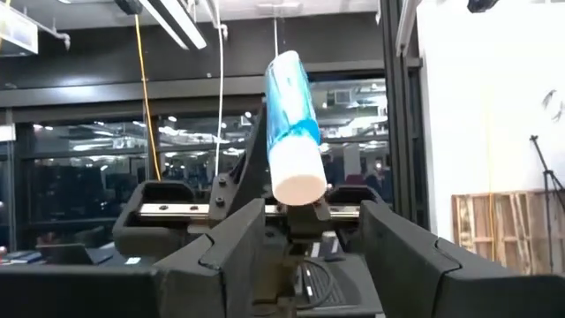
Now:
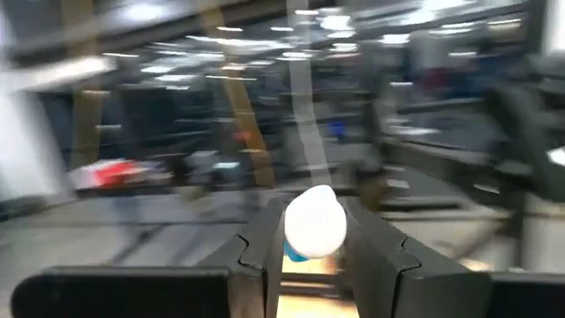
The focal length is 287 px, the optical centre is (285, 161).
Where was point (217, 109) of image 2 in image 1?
hidden
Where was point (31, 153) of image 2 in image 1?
out of view
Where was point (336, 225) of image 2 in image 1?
moved
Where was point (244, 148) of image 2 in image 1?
hidden
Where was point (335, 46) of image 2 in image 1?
hidden
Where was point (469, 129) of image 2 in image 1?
hidden
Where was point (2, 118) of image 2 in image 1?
out of view
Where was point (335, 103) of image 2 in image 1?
hidden
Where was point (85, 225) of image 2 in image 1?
out of view
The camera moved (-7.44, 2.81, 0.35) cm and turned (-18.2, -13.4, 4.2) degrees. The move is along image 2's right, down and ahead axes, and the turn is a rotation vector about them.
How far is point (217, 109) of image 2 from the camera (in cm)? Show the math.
Match in image 1: hidden, so can't triangulate
Depth: about 361.3 cm
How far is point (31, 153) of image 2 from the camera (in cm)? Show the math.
Match in image 1: out of view, so can't triangulate
Depth: about 399.0 cm
